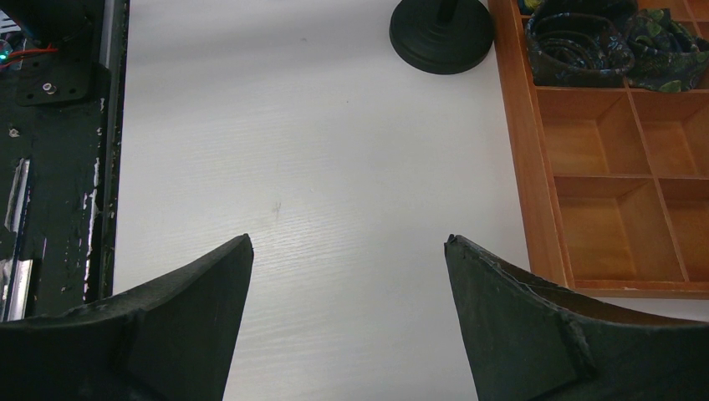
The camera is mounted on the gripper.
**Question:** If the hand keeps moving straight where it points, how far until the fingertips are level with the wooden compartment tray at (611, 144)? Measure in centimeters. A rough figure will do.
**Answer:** 17

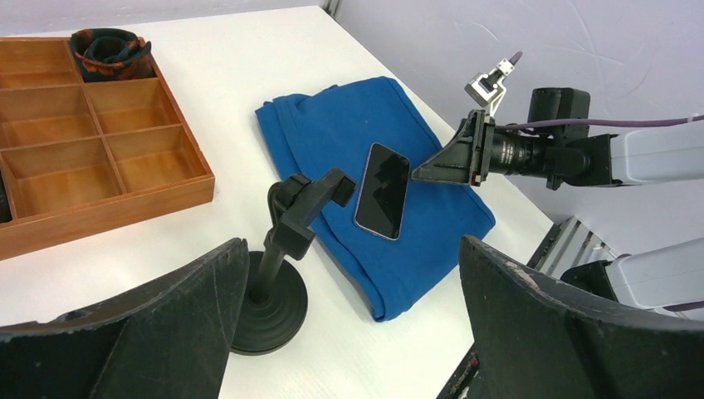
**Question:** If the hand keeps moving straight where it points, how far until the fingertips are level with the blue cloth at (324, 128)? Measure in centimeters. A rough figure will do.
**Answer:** 33

